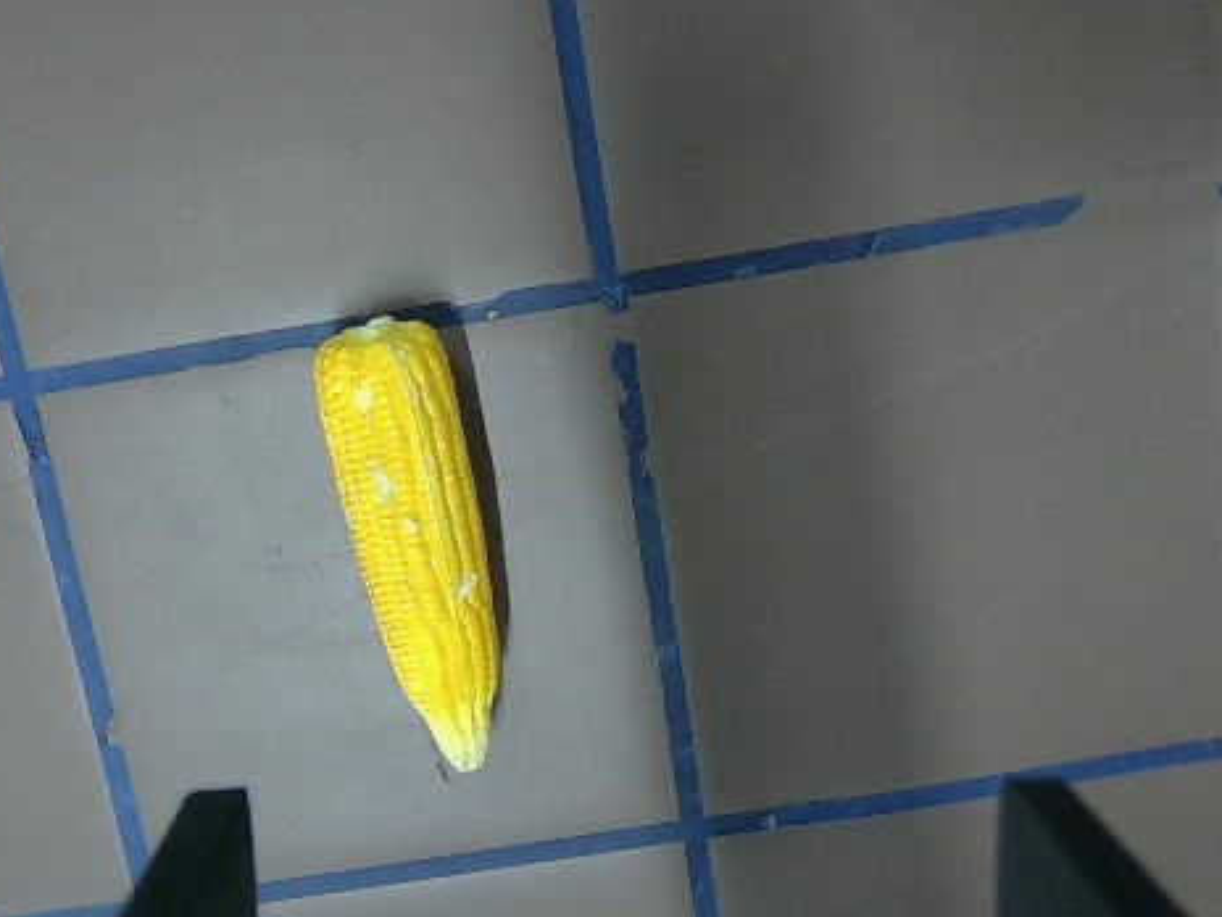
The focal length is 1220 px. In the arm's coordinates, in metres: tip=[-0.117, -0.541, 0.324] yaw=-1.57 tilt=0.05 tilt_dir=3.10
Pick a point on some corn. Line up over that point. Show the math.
Corn: pixel (383, 372)
Where the gripper would land: (559, 387)
Gap right in the picture ≈ -0.064 m
Gap up in the picture ≈ 0.015 m
Picture right, in the arm's axes = (cos(yaw), sin(yaw)) = (cos(-1.57), sin(-1.57)) = (0.001, -1.000)
Picture up, in the arm's axes = (-sin(yaw), cos(yaw)) = (1.000, 0.001)
Move = gap right · picture right + gap up · picture up = -0.064 · (0.001, -1.000) + 0.015 · (1.000, 0.001) = (0.015, 0.064) m
New position = tip + move = (-0.117, -0.541) + (0.015, 0.064) = (-0.102, -0.477) m
Distance to move = √(0.015² + 0.064²) = 0.066 m
Lined up already (within 0.02 m)? 0.066 ≥ 0.02, so no
